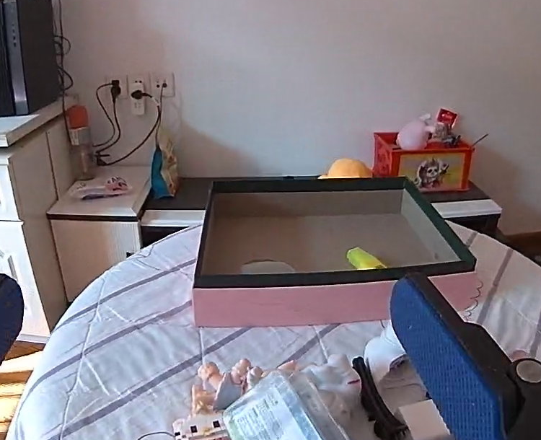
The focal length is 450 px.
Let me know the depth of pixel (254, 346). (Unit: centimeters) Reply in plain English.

It's about 40.0 centimeters away.

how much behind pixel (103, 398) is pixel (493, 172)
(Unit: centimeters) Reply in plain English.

Around 140.6 centimeters, I think.

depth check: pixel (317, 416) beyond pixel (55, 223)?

Nope.

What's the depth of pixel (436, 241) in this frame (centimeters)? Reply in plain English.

I'd say 51.5 centimeters.

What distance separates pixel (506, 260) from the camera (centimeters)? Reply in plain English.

Somewhere near 50.8 centimeters.

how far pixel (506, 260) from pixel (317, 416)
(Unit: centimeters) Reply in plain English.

About 37.4 centimeters, straight-line.

